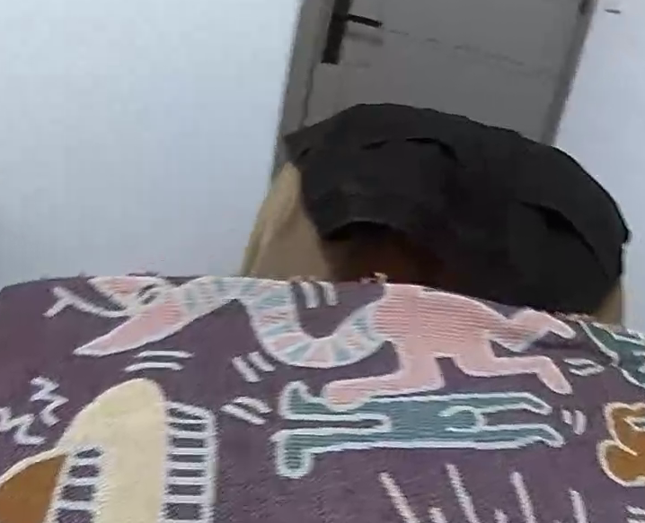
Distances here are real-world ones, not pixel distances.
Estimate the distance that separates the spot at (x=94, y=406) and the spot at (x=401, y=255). 0.444 m
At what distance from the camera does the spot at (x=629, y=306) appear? 1.292 m
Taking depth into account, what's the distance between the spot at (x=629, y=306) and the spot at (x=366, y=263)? 0.959 m
